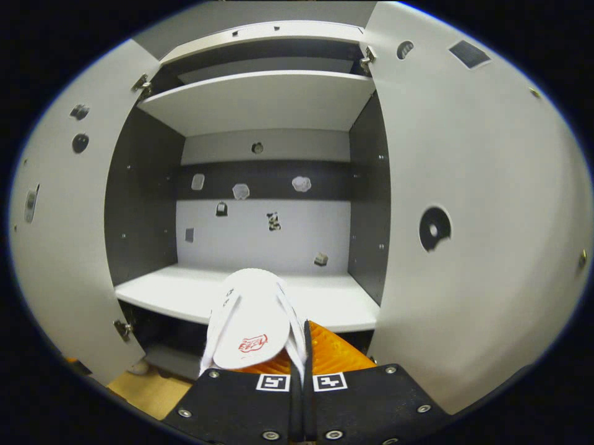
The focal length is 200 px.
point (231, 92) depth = 11.8 inches
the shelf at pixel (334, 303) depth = 12.7 inches
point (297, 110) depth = 15.6 inches
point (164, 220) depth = 17.9 inches
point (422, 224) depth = 6.3 inches
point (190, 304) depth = 10.7 inches
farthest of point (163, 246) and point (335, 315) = Point (163, 246)
